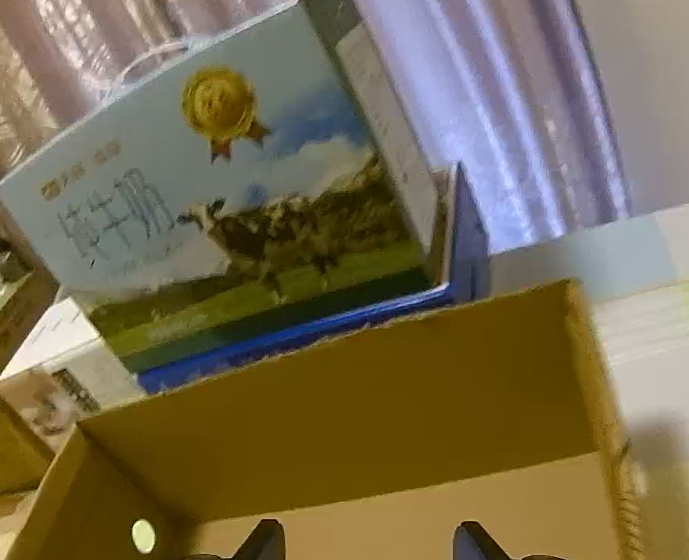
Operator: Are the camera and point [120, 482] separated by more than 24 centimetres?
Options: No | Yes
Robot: Yes
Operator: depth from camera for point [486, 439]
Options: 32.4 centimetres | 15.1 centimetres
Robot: 32.4 centimetres
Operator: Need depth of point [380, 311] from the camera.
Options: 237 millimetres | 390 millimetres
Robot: 390 millimetres
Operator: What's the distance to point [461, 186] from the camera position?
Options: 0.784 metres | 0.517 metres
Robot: 0.517 metres
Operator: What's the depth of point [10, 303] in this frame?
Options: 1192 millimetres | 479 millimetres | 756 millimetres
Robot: 1192 millimetres
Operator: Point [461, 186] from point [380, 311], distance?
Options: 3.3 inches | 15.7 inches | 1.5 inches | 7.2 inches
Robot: 7.2 inches
